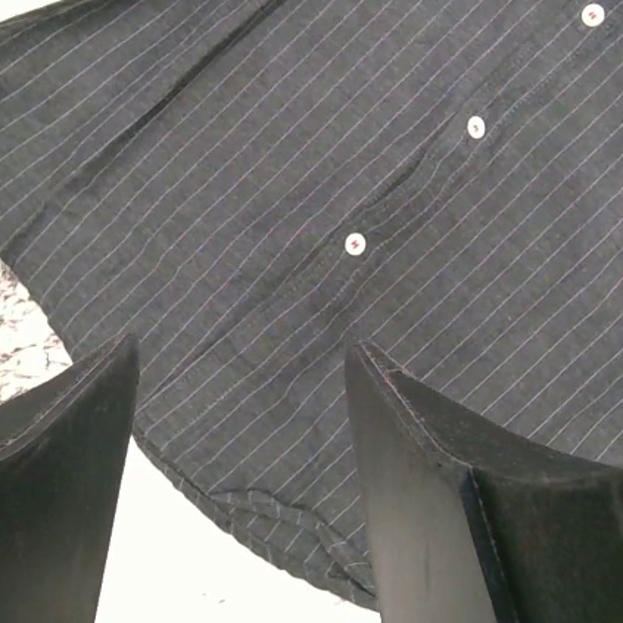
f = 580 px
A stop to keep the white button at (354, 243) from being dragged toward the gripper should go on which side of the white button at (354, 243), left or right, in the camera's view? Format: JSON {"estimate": "left"}
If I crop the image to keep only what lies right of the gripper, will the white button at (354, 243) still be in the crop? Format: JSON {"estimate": "yes"}
